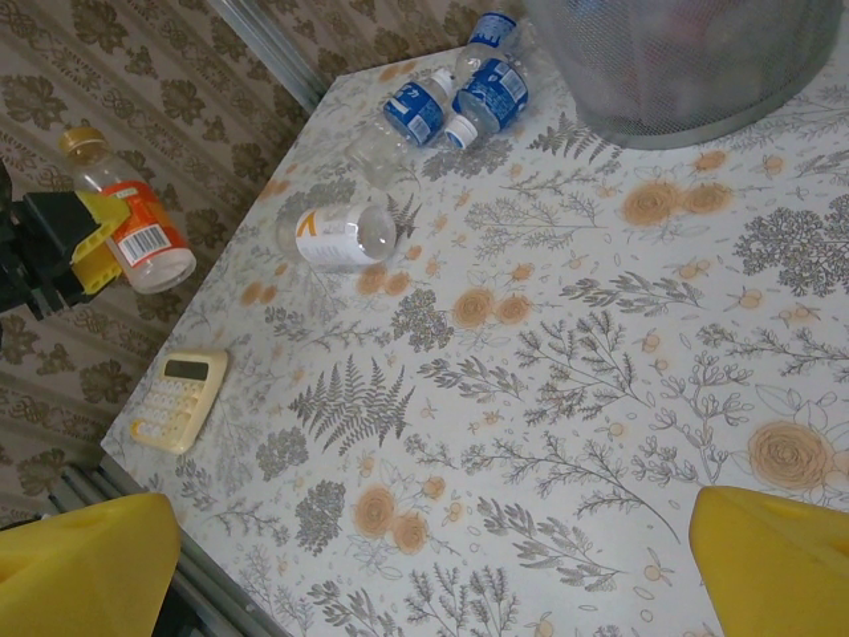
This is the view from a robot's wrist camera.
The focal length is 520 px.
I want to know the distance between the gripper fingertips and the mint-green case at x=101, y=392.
This image doesn't seem to have a mint-green case in it.
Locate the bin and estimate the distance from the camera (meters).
x=691, y=80, 0.380 m
